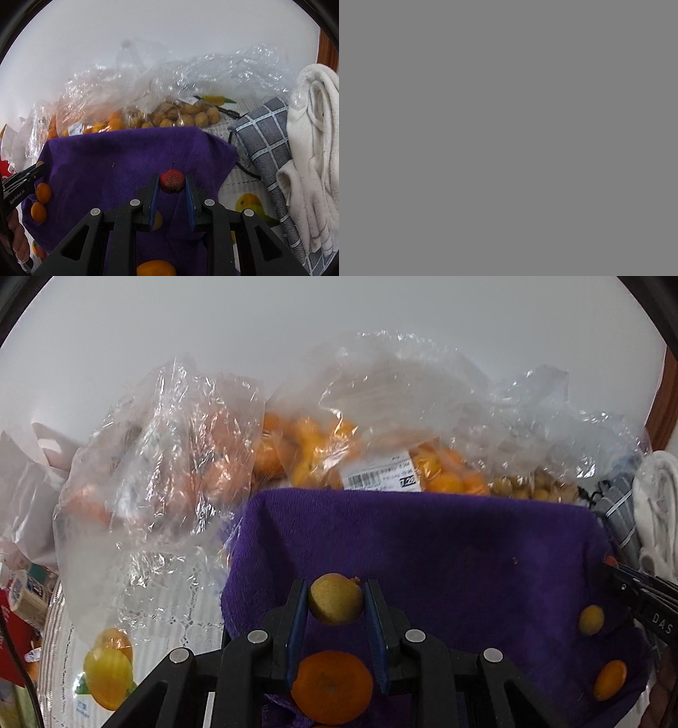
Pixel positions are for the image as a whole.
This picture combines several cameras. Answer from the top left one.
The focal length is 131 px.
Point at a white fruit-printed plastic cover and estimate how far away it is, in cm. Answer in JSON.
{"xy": [244, 187], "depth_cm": 14.4}
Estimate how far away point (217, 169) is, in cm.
15.3
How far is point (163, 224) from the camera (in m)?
0.125
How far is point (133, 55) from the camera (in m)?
0.149
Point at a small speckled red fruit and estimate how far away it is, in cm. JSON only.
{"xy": [172, 181], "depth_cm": 10.9}
